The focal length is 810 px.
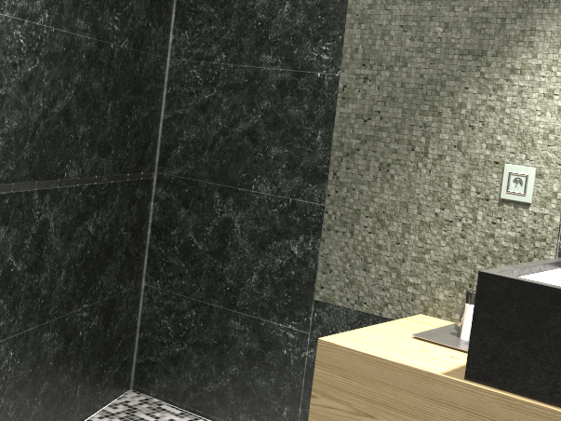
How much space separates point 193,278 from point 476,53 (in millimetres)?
1753

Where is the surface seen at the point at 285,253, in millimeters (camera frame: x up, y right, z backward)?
(-187, 25, -3593)

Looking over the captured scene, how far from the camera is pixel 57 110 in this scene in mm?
3169

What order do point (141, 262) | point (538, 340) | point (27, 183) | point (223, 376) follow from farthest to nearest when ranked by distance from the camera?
point (141, 262)
point (223, 376)
point (27, 183)
point (538, 340)

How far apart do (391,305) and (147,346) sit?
4.72 feet

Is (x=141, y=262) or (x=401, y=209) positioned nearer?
(x=401, y=209)

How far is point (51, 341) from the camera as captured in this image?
3.40m

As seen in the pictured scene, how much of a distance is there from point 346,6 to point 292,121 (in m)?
0.55

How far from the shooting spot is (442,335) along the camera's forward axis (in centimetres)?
282

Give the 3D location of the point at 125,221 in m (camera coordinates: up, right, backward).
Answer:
(-0.05, -0.68, -3.88)

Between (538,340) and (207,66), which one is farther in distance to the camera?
(207,66)

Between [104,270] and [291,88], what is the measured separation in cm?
113

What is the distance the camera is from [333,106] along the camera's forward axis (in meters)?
3.41

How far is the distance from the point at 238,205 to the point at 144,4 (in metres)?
0.97

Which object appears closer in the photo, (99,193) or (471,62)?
(471,62)

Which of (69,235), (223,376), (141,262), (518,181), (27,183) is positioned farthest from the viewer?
(141,262)

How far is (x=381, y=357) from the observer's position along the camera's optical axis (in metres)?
2.50

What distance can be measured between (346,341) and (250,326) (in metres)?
1.13

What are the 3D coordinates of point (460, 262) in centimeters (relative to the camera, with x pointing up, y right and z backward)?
(-20, 67, -302)

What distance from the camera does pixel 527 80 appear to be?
9.30 feet

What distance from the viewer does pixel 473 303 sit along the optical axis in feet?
9.06

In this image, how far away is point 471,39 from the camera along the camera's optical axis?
298 centimetres

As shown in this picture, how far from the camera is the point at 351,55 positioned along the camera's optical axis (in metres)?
3.35
